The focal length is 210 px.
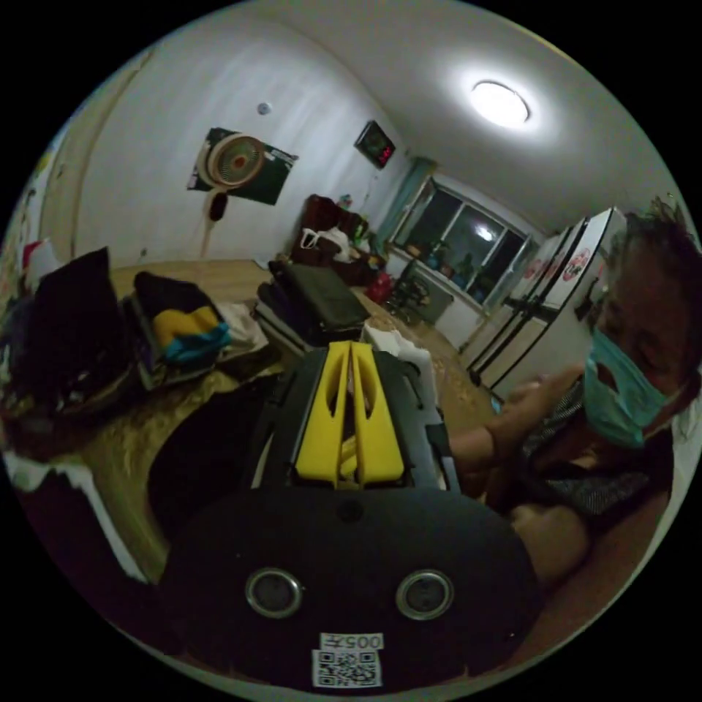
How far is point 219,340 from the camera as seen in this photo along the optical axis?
52.3cm

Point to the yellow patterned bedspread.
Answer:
[131,439]

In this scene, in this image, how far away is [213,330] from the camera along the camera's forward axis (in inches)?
19.53

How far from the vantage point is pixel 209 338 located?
1.585 ft
